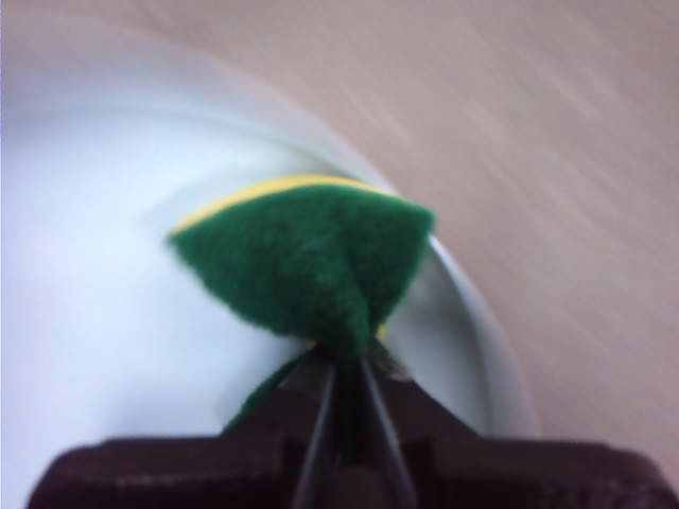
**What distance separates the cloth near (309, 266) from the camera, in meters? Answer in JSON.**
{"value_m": 0.121}

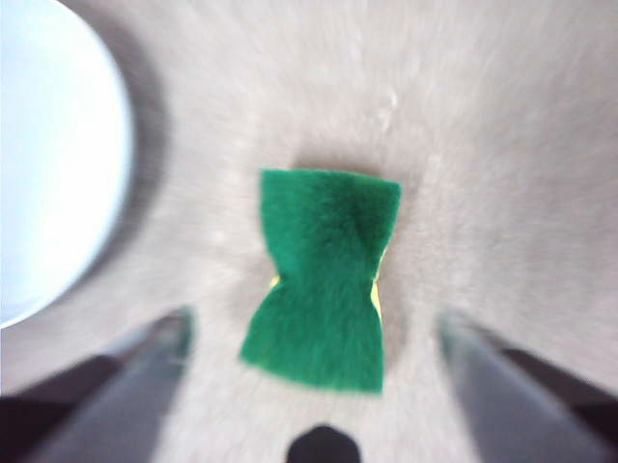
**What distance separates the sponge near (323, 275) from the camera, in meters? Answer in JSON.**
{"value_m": 0.201}

